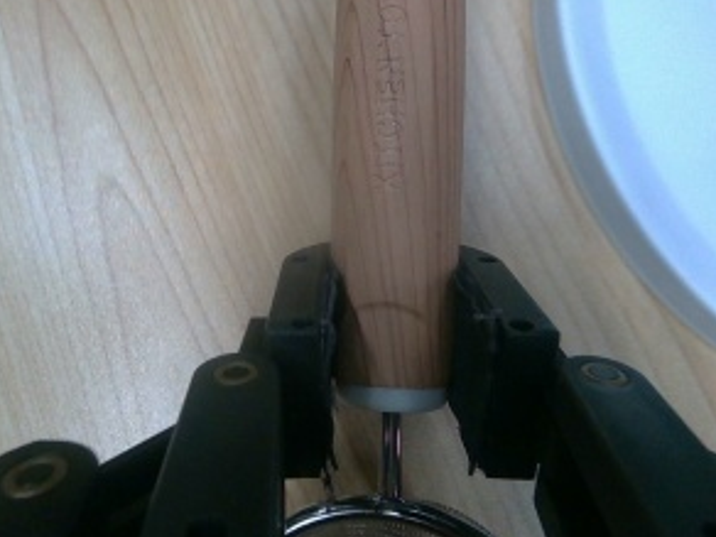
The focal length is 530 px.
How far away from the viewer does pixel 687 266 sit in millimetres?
126

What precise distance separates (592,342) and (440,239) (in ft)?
0.210

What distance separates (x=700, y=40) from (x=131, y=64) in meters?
0.140

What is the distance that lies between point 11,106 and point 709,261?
168 millimetres

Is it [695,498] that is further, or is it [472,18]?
[472,18]

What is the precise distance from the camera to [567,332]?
0.435 ft

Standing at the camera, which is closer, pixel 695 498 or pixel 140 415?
pixel 695 498

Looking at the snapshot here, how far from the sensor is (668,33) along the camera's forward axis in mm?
134

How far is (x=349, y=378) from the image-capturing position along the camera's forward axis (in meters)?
0.094

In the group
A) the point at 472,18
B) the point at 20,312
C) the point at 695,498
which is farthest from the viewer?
the point at 472,18

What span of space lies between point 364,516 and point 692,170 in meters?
0.111

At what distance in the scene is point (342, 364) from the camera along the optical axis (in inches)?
3.73

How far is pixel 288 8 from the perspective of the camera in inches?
5.19

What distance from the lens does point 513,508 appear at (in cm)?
12.6

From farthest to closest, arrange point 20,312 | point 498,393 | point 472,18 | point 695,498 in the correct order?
point 472,18 → point 20,312 → point 498,393 → point 695,498

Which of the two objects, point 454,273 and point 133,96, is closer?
point 454,273

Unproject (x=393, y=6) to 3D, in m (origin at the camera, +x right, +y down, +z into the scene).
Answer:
(0.006, -0.043, 0.087)

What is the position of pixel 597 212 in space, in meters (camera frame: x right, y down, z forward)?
(0.059, -0.014, 0.134)

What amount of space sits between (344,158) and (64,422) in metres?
0.085

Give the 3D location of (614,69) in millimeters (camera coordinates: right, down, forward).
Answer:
(61, -48, 130)

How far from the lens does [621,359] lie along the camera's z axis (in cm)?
13.4

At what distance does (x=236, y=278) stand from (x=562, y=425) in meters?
0.078

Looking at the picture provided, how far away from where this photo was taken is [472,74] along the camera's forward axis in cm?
13.7
